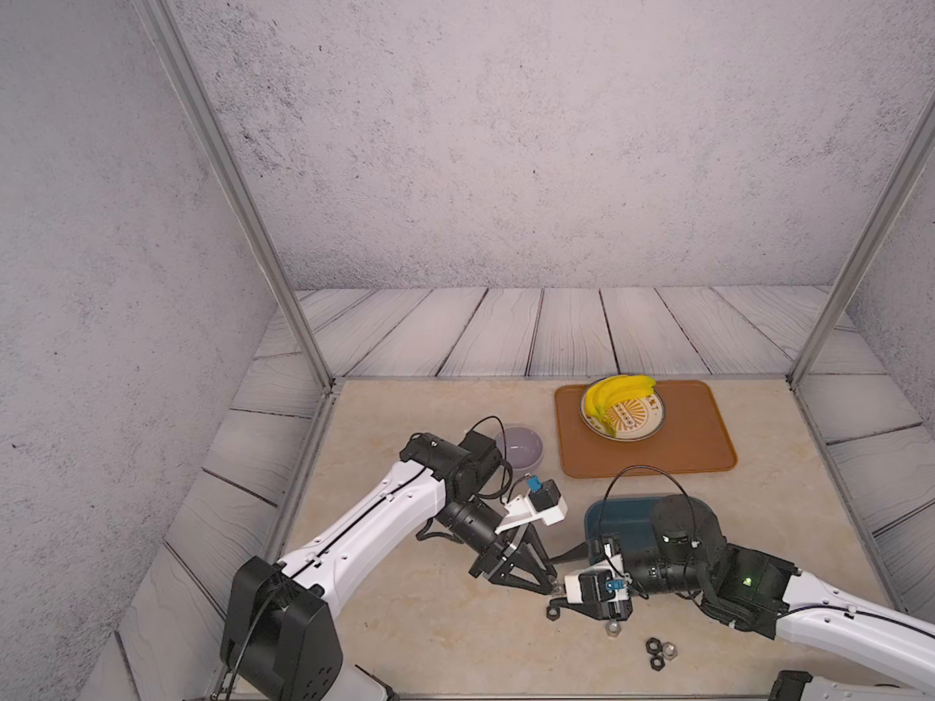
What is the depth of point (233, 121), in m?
0.826
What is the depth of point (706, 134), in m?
0.850
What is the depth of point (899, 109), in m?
0.819
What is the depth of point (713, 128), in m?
0.843
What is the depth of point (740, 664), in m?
0.813
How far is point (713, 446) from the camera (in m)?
1.104
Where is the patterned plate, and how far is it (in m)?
(626, 409), 1.160 m
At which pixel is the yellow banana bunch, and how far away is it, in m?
(601, 394), 1.117 m
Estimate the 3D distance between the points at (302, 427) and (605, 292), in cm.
76.7
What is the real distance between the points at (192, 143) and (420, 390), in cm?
63.1
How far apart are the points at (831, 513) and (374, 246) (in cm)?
106.5
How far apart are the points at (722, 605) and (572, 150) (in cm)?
76.1
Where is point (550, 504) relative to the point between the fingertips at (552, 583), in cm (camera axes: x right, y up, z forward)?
-0.4, 11.1, -4.0
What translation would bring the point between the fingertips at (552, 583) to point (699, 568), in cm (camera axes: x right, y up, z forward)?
15.7, 5.3, -11.1
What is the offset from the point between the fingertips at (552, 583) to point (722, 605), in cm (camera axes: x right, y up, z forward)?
18.0, 1.7, -11.9
